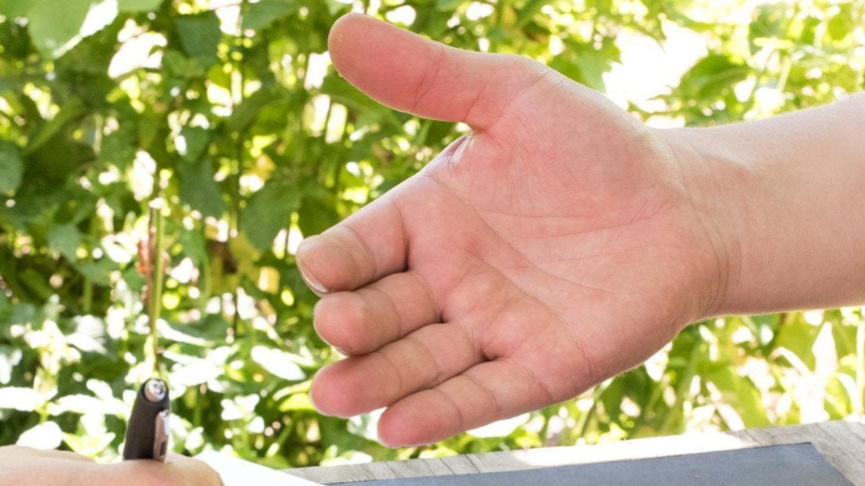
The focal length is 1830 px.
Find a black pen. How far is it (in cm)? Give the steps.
Location: (150, 423)
Endpoints: (142, 458), (157, 378)
Span in the image = √((157 − 142)² + (458 − 378)²) = 81 px
Real span ≈ 2.4 cm
Depth = focal length × real span / span in the image = 1830 × 2.4 / 81 = 54.2 cm
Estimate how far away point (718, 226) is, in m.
0.697
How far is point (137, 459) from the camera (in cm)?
54.5
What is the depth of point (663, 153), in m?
0.697
